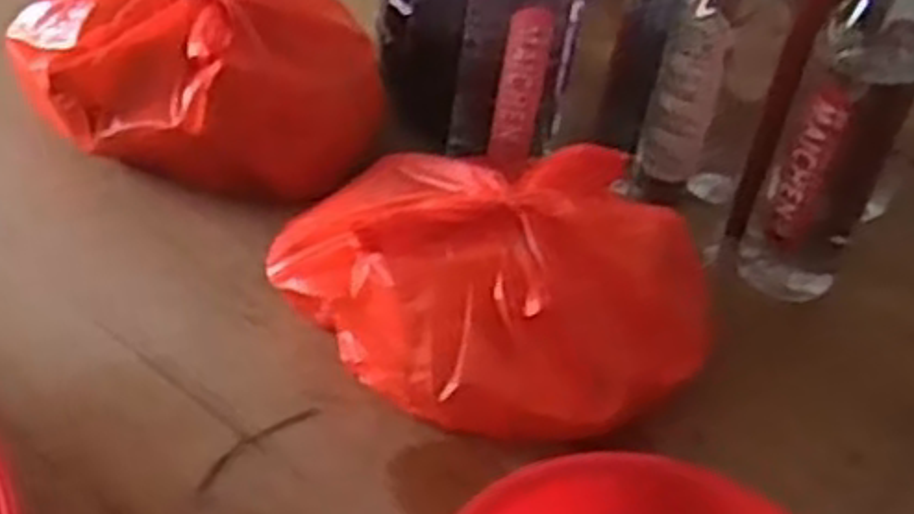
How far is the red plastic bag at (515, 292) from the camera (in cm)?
66.1
